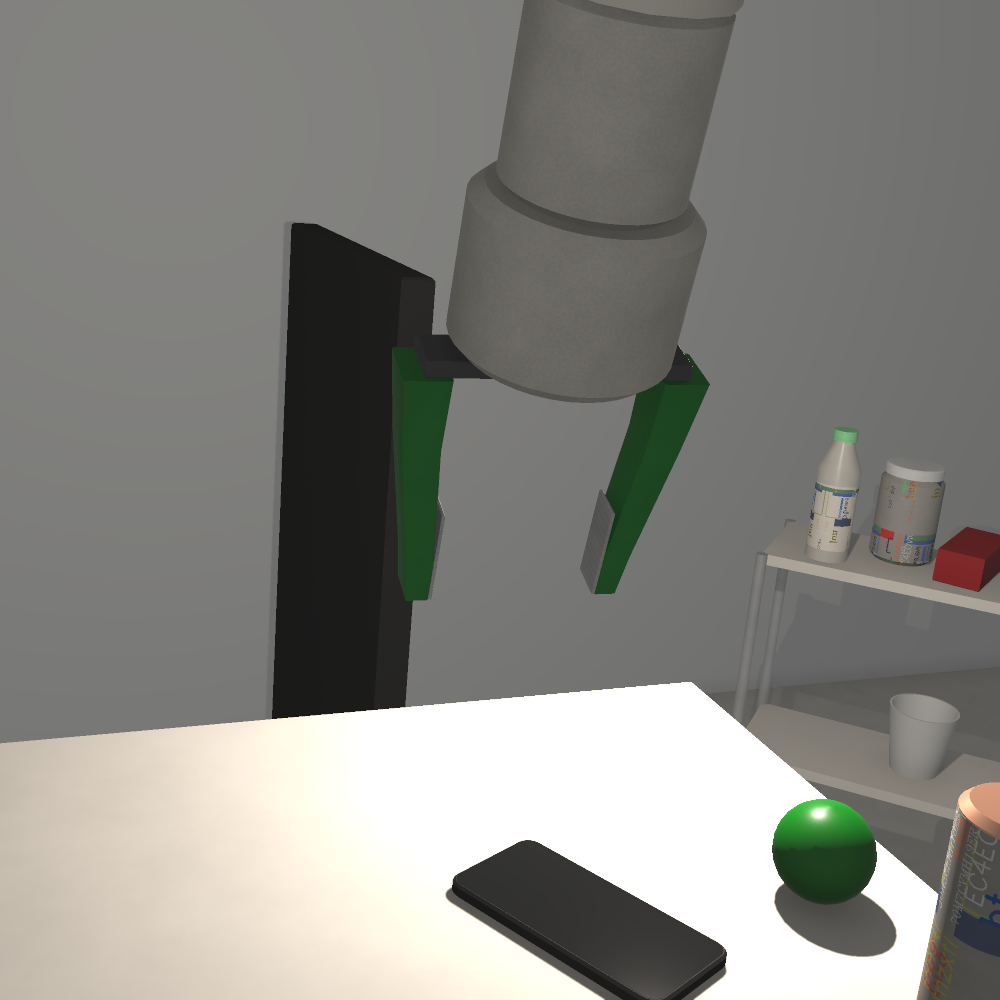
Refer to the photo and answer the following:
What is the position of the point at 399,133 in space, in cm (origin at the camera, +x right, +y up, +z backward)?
(-19.7, 72.0, -256.3)

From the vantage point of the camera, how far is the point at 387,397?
1.903 metres

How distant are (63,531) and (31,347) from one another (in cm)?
36.8

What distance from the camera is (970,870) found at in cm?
56.6

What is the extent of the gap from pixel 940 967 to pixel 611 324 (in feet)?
1.235

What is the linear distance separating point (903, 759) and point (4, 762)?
1225mm

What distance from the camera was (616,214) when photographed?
35.7 centimetres

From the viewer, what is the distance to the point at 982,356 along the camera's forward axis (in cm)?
324.7

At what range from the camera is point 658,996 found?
0.624 m

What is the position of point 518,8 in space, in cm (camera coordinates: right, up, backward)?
(3.6, 97.0, -257.4)

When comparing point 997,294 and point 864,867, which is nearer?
point 864,867

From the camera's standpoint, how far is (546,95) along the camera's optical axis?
34.5 centimetres

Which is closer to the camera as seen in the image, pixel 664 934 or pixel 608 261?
pixel 608 261

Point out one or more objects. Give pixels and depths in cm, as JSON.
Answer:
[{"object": "ball", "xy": [824, 851], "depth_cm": 69.9}]

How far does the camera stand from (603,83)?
337mm

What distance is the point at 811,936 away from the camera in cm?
69.6

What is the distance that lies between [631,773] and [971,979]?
30.7cm
